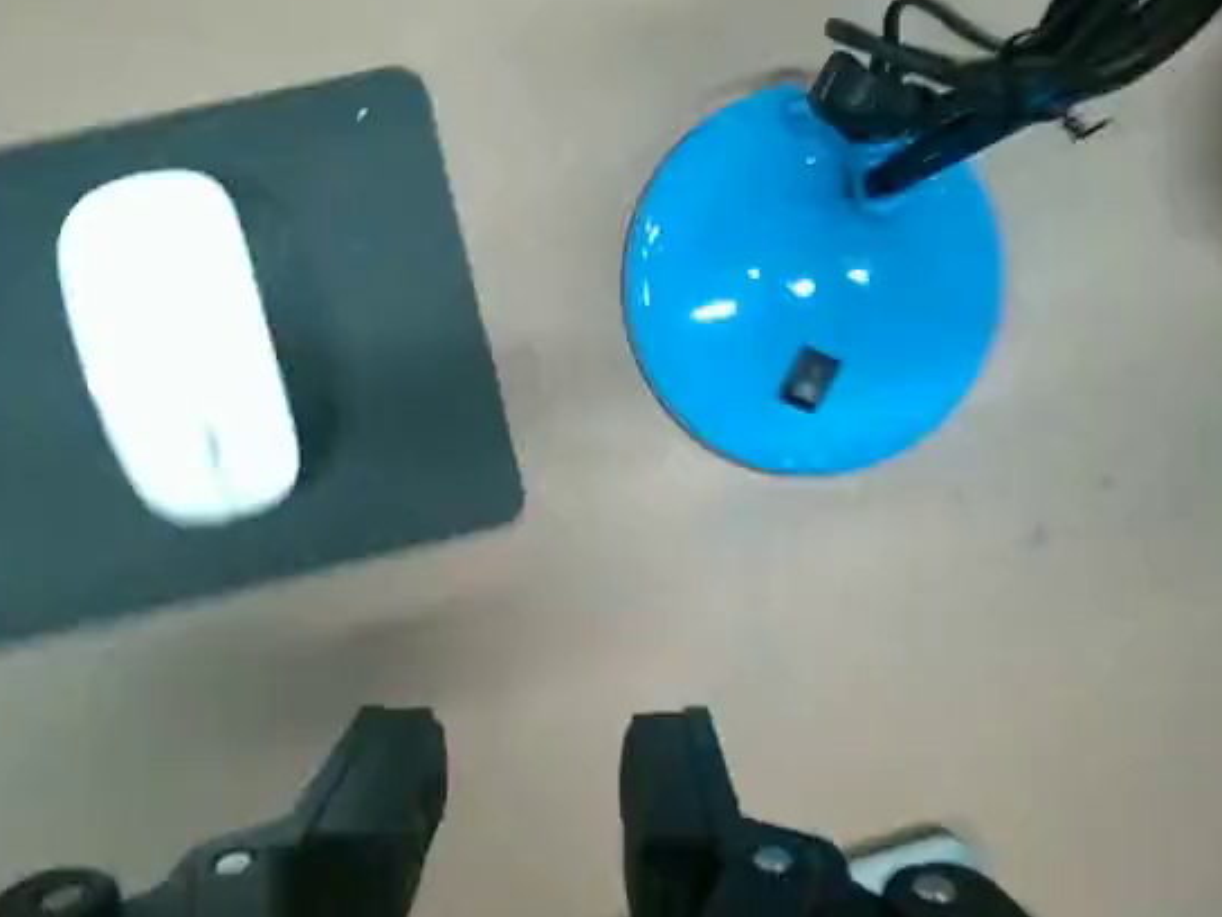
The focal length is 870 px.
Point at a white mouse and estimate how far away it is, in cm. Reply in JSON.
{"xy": [156, 264], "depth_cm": 27.0}
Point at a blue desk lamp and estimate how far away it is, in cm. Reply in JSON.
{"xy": [814, 259], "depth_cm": 30.9}
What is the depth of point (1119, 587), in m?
0.343
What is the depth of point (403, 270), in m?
0.302
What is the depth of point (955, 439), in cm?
33.0
